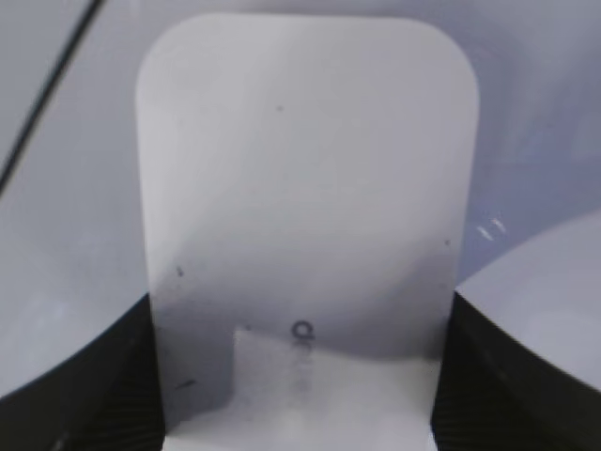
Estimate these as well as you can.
Q: How far is point (454, 186) from me, looking through this camera? In inches, please.
A: 3 inches.
Q: Is the camera more than 8.4 inches away from point (184, 382)? Write 1 for yes and 0 for no.
A: 0
Q: Along the viewing direction, how far away is point (259, 72)? In inches, please.
A: 3 inches.
Q: How far away does point (458, 67) sit from the point where this was shot? In inches, please.
A: 3 inches.
Q: For this image, determine the depth of point (362, 255). In inches, please.
A: 4 inches.
Q: Is the distance from the camera to point (495, 194) greater than the distance to point (283, 127)? Write 1 for yes and 0 for no.
A: 1
Q: What's the straight distance from point (454, 186) over to point (495, 194)? In inches, please.
A: 2 inches.
